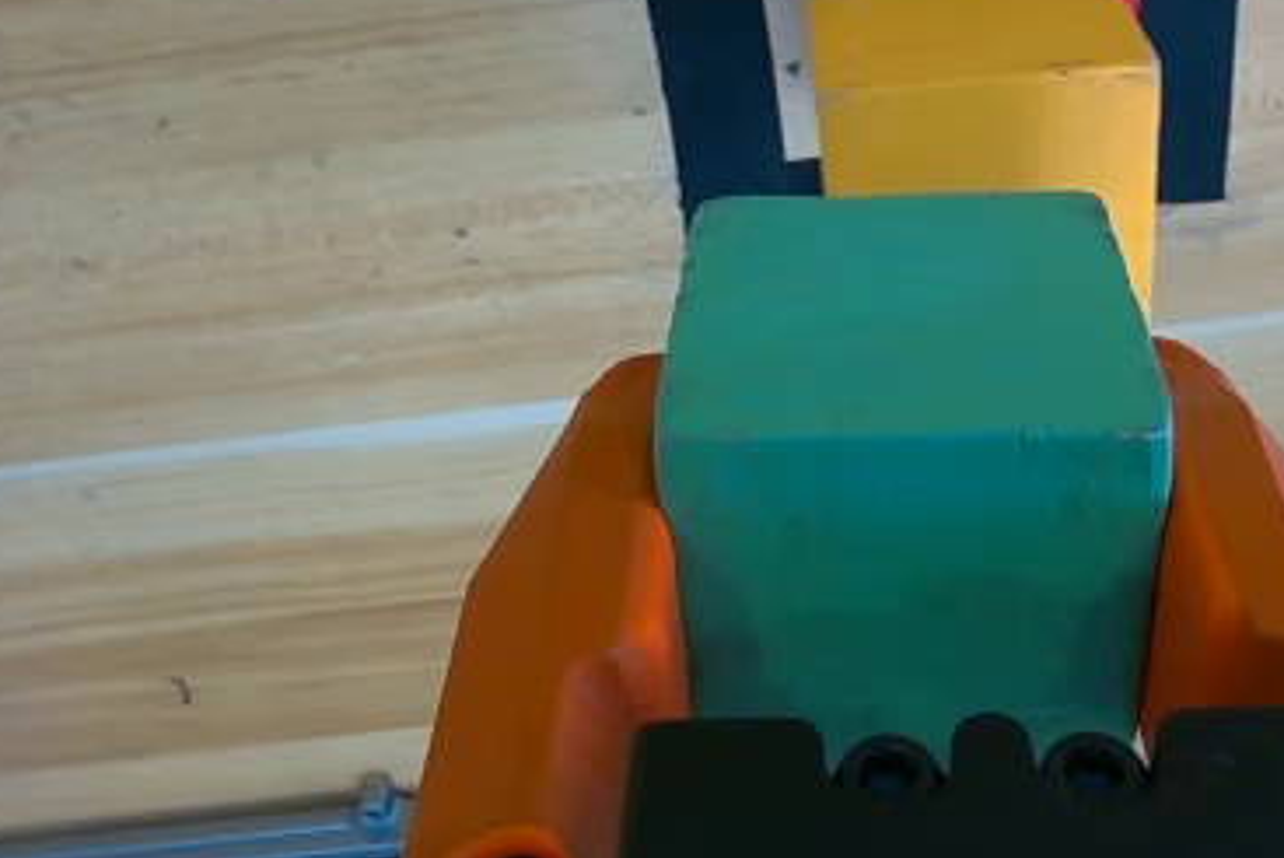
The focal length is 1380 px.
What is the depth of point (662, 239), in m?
0.260
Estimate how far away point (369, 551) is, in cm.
30.0
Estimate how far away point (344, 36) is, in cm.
23.5
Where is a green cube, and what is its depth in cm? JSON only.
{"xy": [911, 439], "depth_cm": 10.8}
